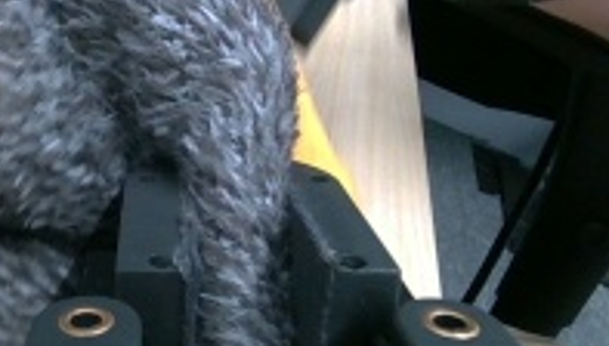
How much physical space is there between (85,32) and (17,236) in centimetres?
2.9

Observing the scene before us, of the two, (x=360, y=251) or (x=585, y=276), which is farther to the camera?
(x=585, y=276)

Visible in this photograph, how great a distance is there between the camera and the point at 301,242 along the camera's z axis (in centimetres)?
8.5

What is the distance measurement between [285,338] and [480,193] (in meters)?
1.540

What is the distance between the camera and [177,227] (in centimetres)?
7.8

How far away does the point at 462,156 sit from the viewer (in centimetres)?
166.0

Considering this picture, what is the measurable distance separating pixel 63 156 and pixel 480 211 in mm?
1499

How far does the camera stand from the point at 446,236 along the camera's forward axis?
1427 mm

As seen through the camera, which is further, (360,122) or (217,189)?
(360,122)

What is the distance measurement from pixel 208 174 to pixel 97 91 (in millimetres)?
19

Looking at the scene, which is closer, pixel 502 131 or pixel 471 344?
pixel 471 344

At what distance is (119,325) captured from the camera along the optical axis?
0.064 metres

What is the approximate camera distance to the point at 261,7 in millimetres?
89

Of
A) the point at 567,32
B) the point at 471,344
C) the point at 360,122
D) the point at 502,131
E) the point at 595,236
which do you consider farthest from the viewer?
the point at 502,131

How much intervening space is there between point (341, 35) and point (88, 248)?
1.172 feet

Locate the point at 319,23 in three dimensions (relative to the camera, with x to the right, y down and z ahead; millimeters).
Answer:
(3, -39, 179)

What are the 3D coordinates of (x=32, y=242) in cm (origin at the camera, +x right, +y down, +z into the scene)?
(-3.6, 0.9, 8.4)

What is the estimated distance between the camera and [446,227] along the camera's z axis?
1.448 metres

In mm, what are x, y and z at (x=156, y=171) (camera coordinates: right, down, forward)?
(-20, 0, 87)

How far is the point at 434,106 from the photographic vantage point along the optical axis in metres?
1.623

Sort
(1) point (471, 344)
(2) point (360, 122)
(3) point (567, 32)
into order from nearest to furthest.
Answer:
1. (1) point (471, 344)
2. (2) point (360, 122)
3. (3) point (567, 32)

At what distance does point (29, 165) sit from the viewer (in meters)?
0.080

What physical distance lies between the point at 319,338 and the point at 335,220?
1.6 centimetres
